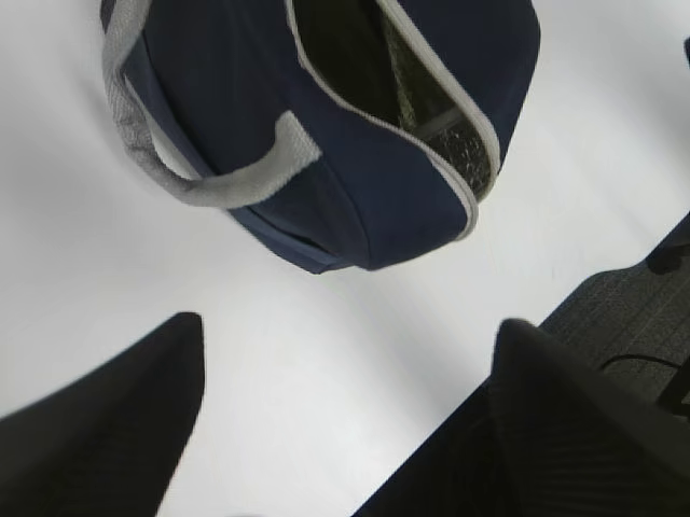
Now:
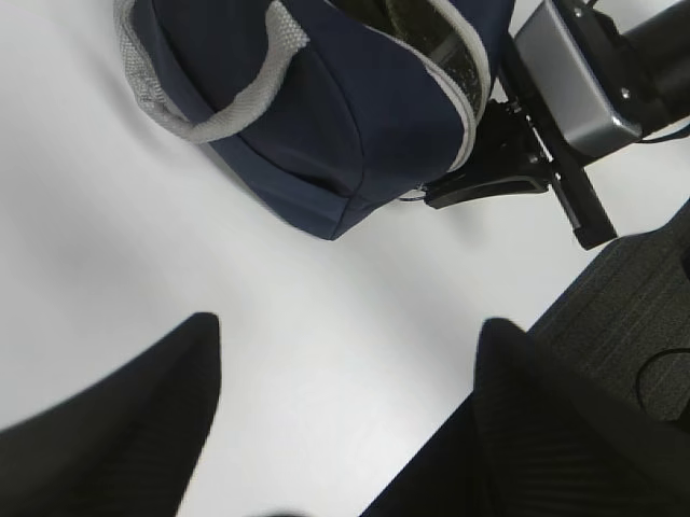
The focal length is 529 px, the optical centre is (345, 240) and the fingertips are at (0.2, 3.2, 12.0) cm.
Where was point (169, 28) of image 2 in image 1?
[164, 77]
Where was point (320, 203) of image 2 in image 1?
[311, 253]
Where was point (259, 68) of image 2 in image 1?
[263, 153]
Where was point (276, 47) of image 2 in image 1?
[287, 156]
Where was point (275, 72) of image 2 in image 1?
[283, 175]
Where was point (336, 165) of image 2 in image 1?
[339, 248]
